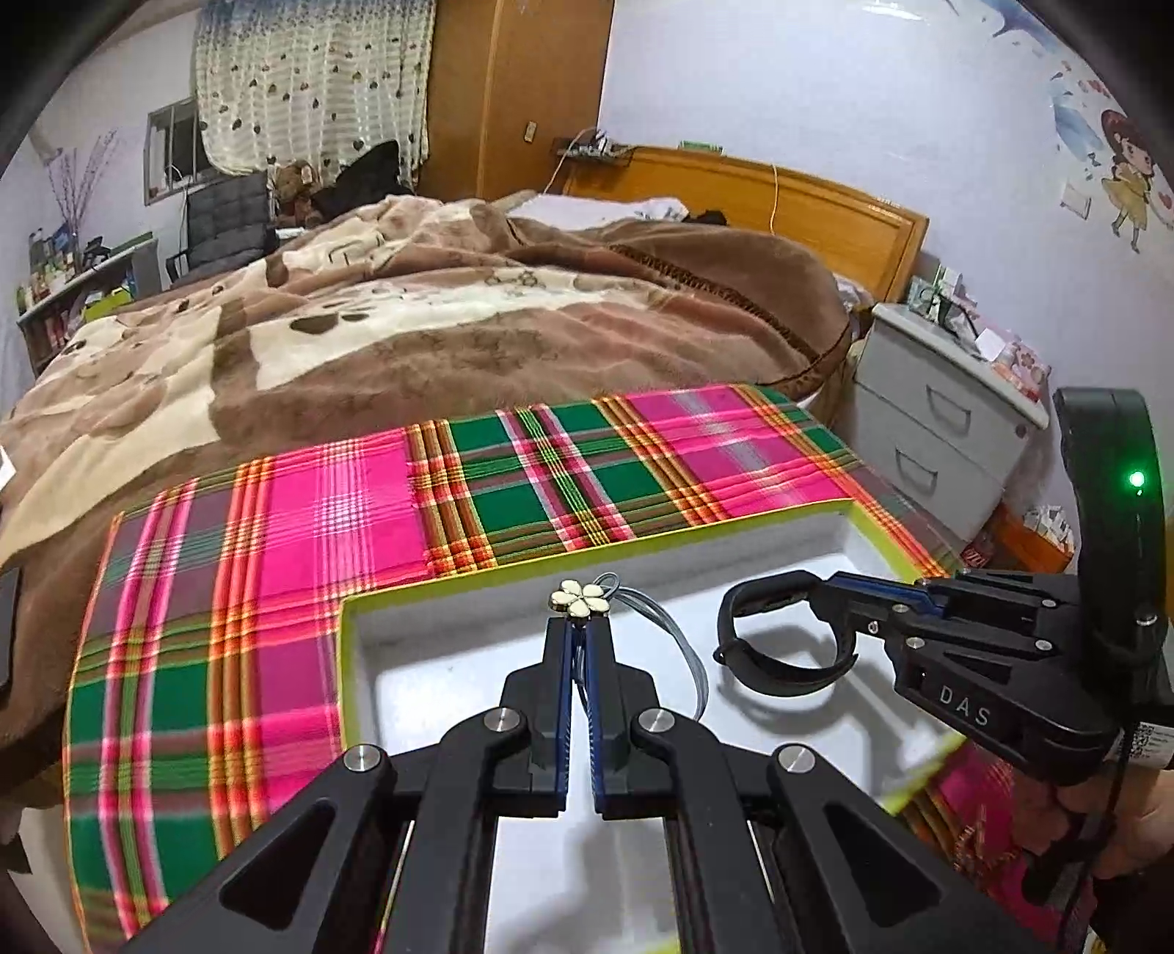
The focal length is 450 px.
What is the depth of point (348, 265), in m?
0.768
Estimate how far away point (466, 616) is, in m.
0.181
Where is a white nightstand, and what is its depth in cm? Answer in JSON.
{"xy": [927, 412], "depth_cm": 64.7}
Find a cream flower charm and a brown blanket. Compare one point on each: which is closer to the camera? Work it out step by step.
Cream flower charm: at (577, 601), depth ≈ 12.6 cm
Brown blanket: at (413, 310), depth ≈ 60.1 cm
Comparison: 12.6 < 60.1
Answer: cream flower charm
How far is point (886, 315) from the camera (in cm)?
63.6
